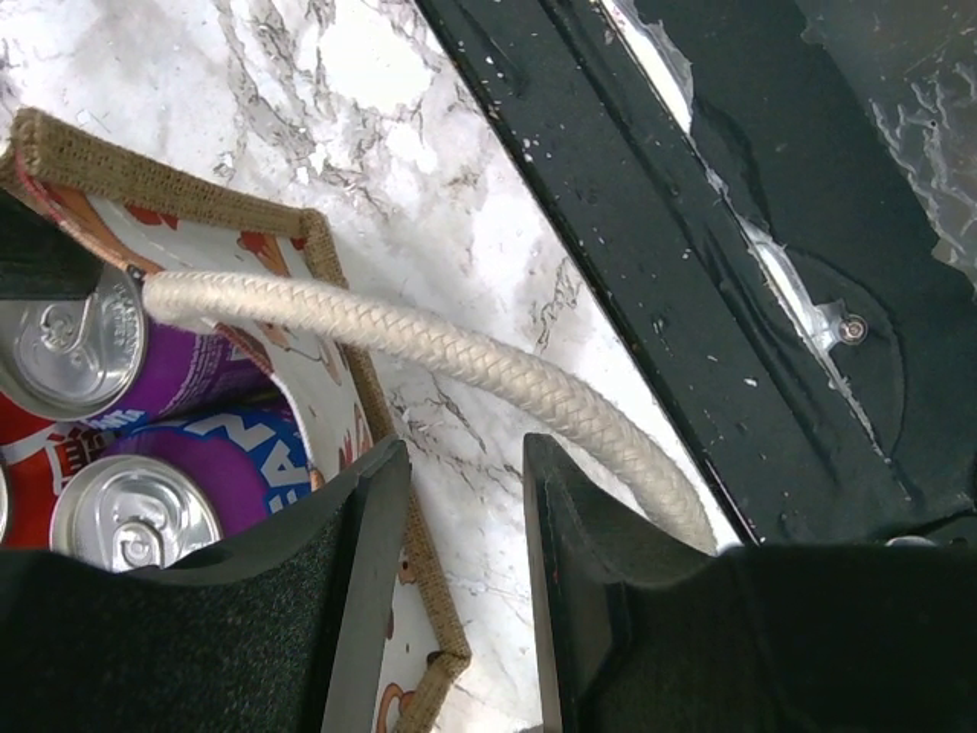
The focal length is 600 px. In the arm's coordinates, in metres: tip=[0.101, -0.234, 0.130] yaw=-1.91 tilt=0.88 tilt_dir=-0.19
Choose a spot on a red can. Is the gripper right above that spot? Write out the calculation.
Red can: pixel (41, 451)
Going straight down, the gripper lands at: (522, 413)
Error right in the picture ≈ -0.132 m
Error up in the picture ≈ -0.004 m
Picture right, in the arm's axes = (cos(yaw), sin(yaw)) = (cos(-1.91), sin(-1.91)) = (-0.333, -0.943)
Picture up, in the arm's axes = (-sin(yaw), cos(yaw)) = (0.943, -0.333)
Move = error right × picture right + error up × picture up = -0.132 × (-0.333, -0.943) + (-0.004) × (0.943, -0.333) = (0.040, 0.126) m
Goal = tip + move = (0.101, -0.234) + (0.040, 0.126) = (0.141, -0.108) m
Length of the move = √(0.040² + 0.126²) = 0.132 m
Lined up (within 0.02 m)? 0.132 ≥ 0.02, so no
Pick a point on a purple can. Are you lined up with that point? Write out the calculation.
Purple can: pixel (93, 362)
Going straight down, the gripper lands at: (522, 413)
Error right in the picture ≈ -0.106 m
Error up in the picture ≈ 0.022 m
Picture right, in the arm's axes = (cos(yaw), sin(yaw)) = (cos(-1.91), sin(-1.91)) = (-0.333, -0.943)
Picture up, in the arm's axes = (-sin(yaw), cos(yaw)) = (0.943, -0.333)
Move = error right × picture right + error up × picture up = -0.106 × (-0.333, -0.943) + 0.022 × (0.943, -0.333) = (0.056, 0.093) m
Goal = tip + move = (0.101, -0.234) + (0.056, 0.093) = (0.157, -0.141) m
Length of the move = √(0.056² + 0.093²) = 0.109 m
Lined up (within 0.02 m)? 0.109 ≥ 0.02, so no
